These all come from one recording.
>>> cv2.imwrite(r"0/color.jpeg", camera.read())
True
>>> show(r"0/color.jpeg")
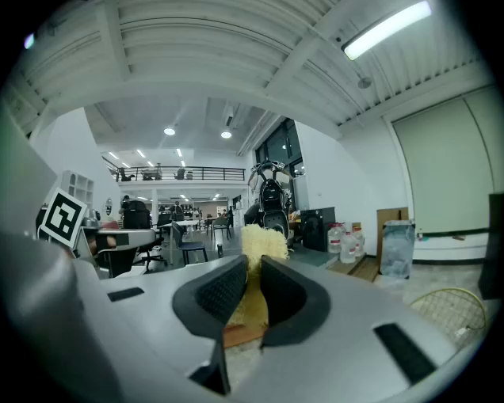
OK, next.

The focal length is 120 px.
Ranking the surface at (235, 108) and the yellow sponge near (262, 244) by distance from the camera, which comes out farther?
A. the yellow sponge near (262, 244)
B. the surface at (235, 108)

B

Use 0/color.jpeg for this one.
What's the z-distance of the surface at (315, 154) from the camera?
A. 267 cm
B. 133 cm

A

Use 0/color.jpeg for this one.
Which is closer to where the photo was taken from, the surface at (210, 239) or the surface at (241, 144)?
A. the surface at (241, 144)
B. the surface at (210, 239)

B

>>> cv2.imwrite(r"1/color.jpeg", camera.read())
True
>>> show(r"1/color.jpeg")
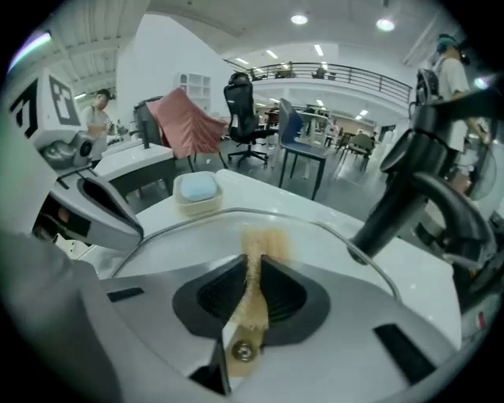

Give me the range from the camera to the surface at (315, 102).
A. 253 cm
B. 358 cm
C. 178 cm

B

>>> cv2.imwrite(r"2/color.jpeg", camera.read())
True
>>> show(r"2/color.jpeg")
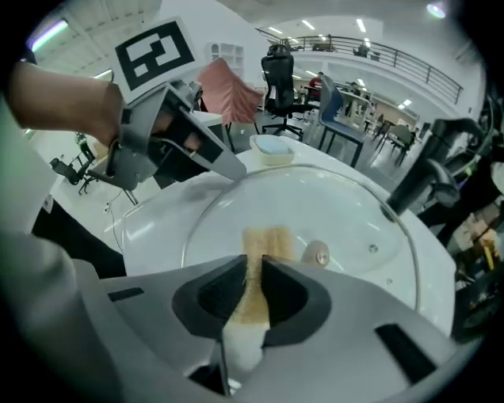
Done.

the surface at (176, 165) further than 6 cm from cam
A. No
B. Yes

B

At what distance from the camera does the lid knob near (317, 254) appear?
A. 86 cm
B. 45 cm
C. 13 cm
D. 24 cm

C

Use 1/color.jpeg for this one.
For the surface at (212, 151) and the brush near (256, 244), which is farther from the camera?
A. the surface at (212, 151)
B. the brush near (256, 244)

A

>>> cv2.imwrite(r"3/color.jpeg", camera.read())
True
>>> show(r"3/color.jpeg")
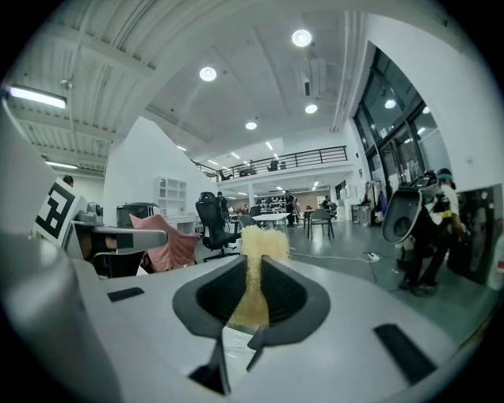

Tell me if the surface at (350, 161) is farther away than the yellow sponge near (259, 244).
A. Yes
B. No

A

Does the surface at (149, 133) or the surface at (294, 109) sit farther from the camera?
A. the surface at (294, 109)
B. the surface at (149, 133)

A

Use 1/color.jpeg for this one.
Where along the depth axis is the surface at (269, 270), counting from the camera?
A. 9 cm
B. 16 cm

A

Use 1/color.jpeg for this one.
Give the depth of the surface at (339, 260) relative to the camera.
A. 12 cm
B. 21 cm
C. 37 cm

A

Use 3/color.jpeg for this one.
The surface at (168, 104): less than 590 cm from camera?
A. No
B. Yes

B

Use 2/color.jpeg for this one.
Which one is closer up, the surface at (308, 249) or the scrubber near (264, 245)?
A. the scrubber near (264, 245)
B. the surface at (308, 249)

A

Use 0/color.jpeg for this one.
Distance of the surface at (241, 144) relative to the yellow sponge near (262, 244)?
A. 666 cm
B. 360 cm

A

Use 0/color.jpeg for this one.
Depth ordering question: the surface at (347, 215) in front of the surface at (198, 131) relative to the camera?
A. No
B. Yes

B

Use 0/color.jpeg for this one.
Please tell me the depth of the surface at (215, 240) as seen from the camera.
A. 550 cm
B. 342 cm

B

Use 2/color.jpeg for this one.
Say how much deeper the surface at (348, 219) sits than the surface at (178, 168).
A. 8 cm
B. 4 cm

B

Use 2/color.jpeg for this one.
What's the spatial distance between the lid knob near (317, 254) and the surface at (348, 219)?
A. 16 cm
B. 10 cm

B

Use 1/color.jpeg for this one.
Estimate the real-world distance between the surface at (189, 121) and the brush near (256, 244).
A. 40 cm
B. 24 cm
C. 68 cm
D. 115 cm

D

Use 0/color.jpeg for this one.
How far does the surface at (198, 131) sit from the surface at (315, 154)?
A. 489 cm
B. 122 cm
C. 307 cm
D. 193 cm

A

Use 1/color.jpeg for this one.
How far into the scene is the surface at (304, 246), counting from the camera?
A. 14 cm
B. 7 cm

A

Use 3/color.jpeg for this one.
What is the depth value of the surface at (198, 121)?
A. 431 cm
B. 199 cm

A

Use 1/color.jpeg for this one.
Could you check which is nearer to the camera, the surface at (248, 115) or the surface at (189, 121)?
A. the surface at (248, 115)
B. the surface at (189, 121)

B

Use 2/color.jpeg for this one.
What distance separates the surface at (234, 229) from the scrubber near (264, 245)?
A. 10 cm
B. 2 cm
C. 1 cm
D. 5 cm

D

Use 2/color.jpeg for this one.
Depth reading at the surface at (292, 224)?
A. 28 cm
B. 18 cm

B

